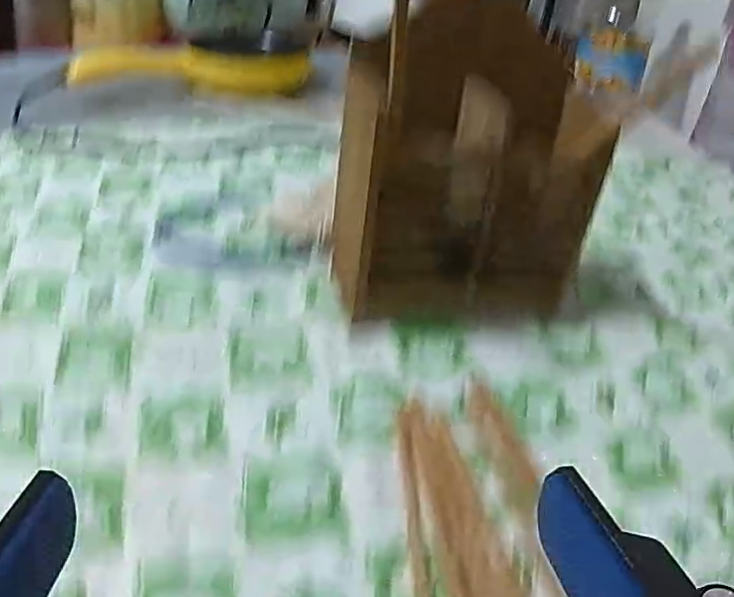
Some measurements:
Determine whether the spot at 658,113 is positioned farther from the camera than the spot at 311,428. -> Yep.
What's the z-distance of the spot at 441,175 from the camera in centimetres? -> 30.7
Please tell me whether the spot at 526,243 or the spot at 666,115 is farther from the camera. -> spot at 666,115
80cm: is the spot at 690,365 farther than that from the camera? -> Nope.
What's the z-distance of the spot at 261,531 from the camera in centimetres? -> 24.2
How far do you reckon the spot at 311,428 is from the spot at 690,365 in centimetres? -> 25.8
